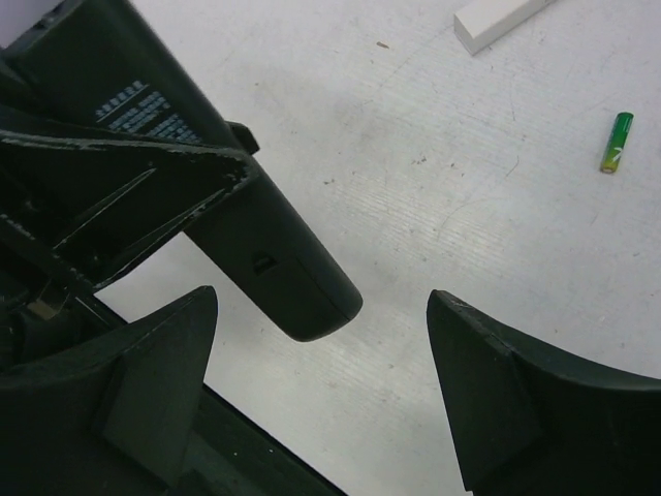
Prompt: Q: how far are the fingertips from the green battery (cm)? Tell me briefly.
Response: Close to 27.6 cm.

